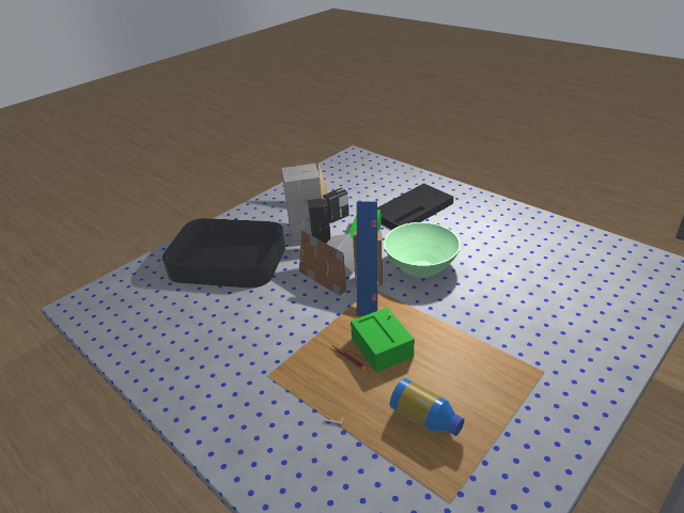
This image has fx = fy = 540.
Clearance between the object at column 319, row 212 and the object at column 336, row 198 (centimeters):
10
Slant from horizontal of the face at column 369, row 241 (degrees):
52
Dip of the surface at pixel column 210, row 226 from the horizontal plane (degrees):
88
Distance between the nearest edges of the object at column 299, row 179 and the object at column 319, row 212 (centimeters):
2
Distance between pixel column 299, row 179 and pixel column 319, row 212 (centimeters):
9
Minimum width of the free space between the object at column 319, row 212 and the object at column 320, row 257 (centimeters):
4
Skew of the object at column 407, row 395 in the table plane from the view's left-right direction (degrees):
39
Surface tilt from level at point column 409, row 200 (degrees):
0
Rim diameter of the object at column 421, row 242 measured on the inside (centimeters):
16
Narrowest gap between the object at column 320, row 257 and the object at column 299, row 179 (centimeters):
9
